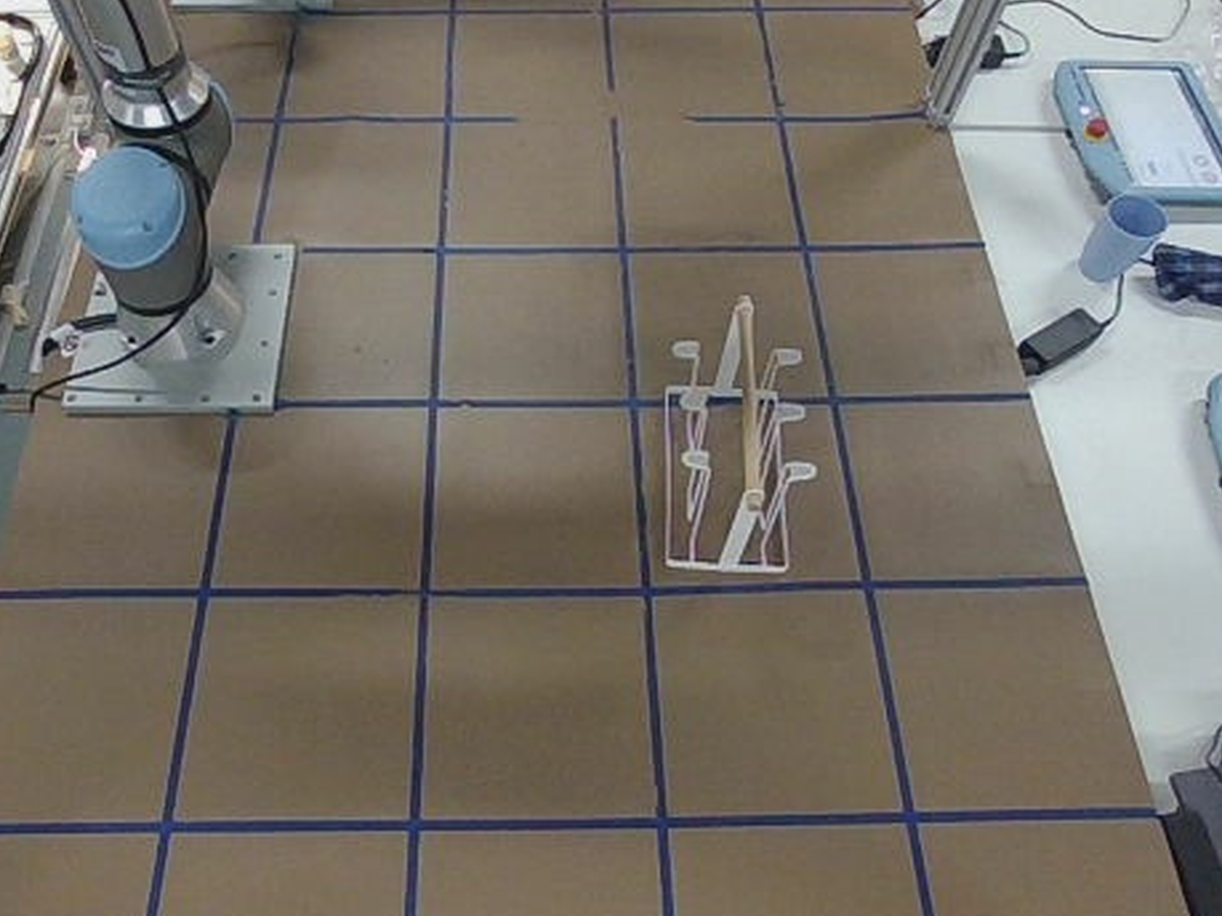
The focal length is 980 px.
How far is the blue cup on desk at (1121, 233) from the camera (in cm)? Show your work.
Physical size ≈ 12.9 cm
Endpoints: (1090, 271), (1152, 195)
Size in the image = sqrt((1152 - 1090)^2 + (271 - 195)^2) = 98 px
Depth = focal length * physical size / size in the image = 980 * 12.9 / 98 = 129.0 cm
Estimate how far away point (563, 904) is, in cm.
90.9
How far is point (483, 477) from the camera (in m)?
1.130
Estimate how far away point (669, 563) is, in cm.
107.7
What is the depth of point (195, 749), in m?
0.981
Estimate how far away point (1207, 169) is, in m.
1.419
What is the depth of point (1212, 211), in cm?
141.6
